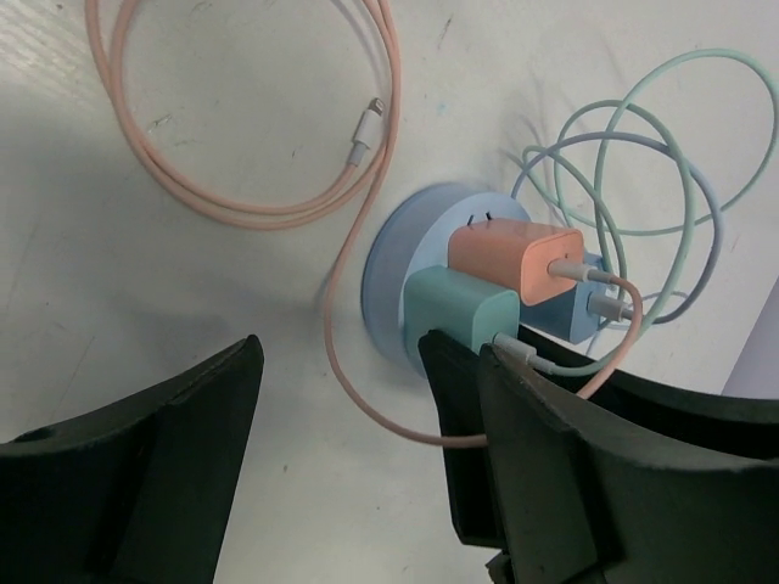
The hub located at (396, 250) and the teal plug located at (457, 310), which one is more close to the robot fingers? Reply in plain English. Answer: Of the hub located at (396, 250) and the teal plug located at (457, 310), the one closer to the gripper's fingertips is the teal plug.
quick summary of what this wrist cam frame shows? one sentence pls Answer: A black gripper is over a scuffed pale surface, by a round light-blue base holding orange, teal and blue charger blocks with cables plugged in.
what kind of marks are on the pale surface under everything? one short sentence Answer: It has scattered dark specks, scuffs and faint scratches.
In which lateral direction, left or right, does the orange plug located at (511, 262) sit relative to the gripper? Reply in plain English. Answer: Horizontally, the orange plug located at (511, 262) is offset from the gripper to the right.
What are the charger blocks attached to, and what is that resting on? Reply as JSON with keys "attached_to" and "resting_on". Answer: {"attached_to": "round light-blue base", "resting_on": "pale scuffed surface"}
